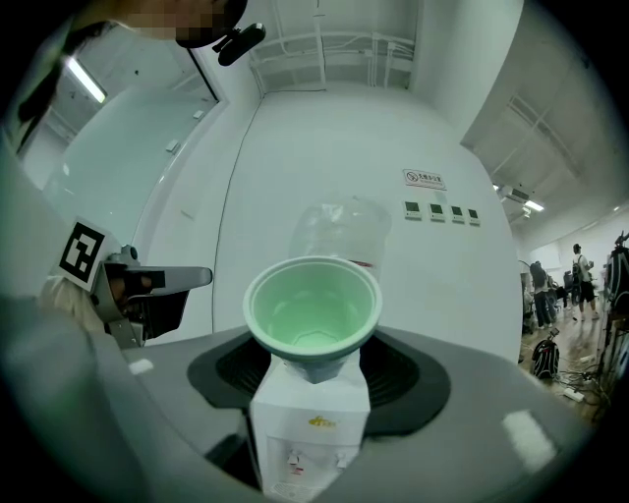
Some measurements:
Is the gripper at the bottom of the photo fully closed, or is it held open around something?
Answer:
Held open around something
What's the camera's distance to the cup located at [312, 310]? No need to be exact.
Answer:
Roughly 4 inches.
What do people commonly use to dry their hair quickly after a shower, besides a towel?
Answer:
A hair dryer
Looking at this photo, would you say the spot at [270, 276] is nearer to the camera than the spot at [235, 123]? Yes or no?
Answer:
Yes.
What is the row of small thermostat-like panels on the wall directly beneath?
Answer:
The panels are beneath a sign with red markings.
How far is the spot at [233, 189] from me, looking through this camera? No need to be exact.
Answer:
Roughly 30 inches.
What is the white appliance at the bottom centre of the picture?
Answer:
A water dispenser
